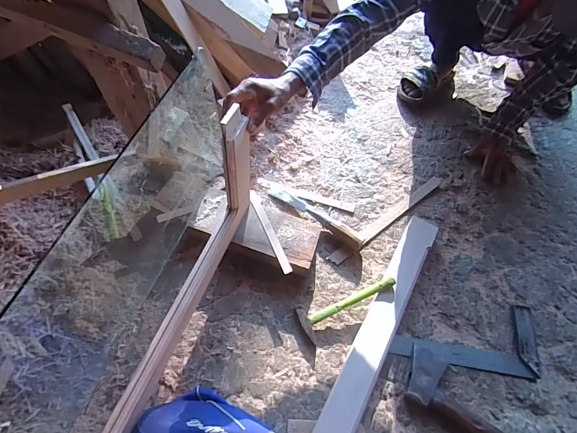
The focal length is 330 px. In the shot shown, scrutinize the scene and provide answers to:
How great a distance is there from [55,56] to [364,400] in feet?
3.54

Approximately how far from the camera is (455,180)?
97.8 cm

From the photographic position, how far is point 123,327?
698 millimetres

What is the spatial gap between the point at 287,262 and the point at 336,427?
339 millimetres

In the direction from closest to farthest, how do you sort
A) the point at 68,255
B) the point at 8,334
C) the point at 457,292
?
1. the point at 8,334
2. the point at 68,255
3. the point at 457,292

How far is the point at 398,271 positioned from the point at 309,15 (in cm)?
98.2

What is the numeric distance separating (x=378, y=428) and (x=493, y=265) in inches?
19.27

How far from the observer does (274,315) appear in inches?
29.96

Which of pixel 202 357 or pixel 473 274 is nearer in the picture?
pixel 202 357

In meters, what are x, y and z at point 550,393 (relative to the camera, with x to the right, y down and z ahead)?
(0.567, 0.383, 0.720)

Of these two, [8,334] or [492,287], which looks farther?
[492,287]

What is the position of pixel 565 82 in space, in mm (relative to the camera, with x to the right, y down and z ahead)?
(721, -349, 869)

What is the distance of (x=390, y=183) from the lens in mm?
958

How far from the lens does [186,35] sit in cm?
83.4

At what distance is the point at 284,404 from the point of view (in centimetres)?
67.9

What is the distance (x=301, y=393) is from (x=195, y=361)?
0.760 feet

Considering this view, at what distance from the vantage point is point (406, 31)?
4.272 feet

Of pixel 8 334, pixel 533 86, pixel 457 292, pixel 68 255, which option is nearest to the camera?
pixel 8 334

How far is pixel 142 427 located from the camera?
21.80 inches

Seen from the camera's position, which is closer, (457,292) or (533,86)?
(457,292)

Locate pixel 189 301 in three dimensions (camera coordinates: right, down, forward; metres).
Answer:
(-0.190, 0.164, 0.644)

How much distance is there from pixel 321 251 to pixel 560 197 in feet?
2.36

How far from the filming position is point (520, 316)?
0.77 meters
